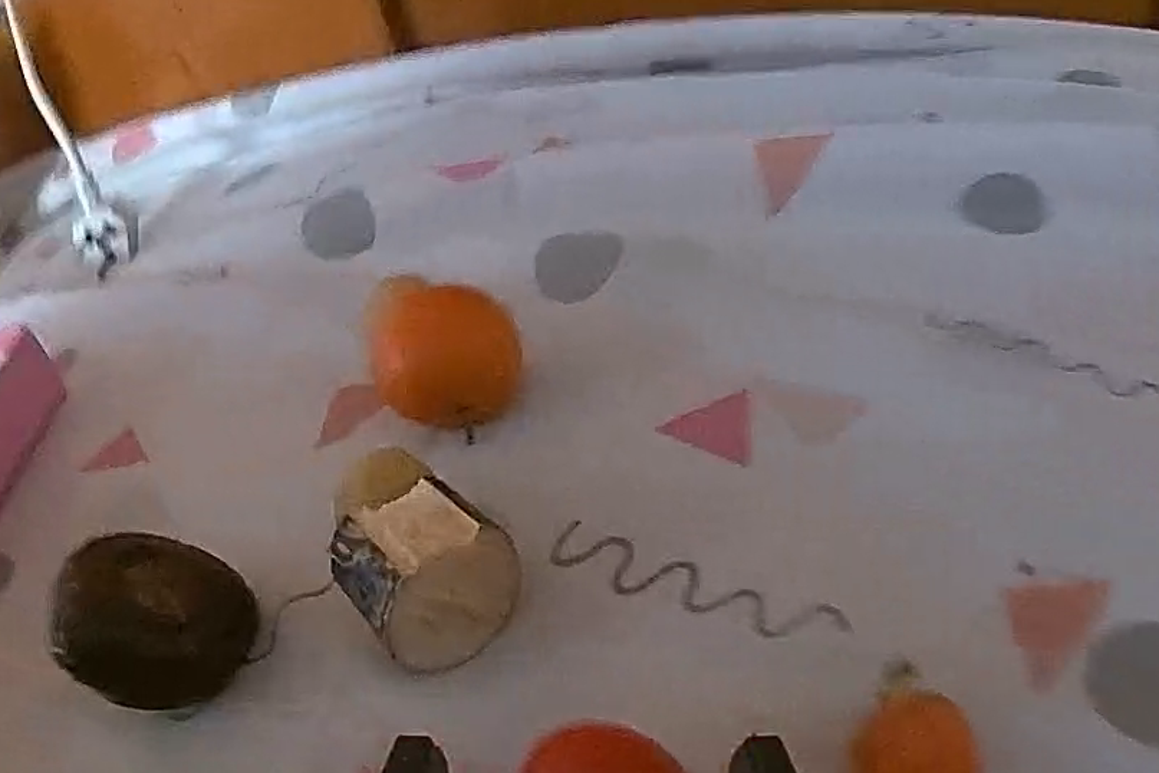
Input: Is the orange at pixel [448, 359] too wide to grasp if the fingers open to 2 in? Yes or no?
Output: No
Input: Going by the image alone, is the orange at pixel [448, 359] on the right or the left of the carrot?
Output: Left
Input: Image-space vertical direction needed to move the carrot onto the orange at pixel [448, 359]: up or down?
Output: Up
